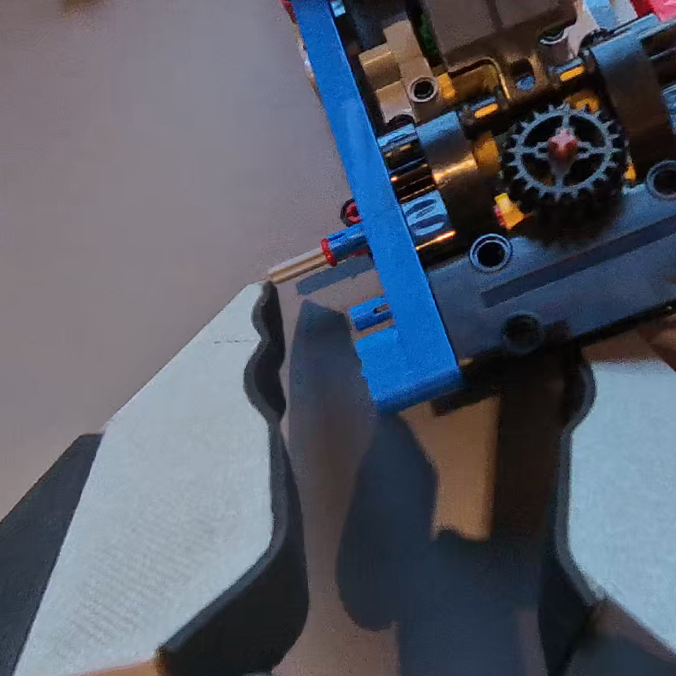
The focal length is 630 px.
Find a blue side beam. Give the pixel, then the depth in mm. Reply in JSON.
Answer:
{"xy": [361, 169], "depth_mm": 125}

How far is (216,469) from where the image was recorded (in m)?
0.09

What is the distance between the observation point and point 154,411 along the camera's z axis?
0.10 m

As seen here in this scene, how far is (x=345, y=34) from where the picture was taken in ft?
0.47

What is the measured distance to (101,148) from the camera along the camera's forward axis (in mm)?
224

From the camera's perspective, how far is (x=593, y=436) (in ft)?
0.28

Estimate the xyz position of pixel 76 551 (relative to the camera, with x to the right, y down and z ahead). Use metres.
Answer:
(-0.029, 0.025, 0.078)

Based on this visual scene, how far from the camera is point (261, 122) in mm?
203

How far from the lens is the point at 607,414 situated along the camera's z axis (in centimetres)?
9.1

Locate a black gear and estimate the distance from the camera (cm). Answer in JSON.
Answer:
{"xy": [564, 161], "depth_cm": 10.3}

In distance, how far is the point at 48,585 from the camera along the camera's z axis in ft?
0.24
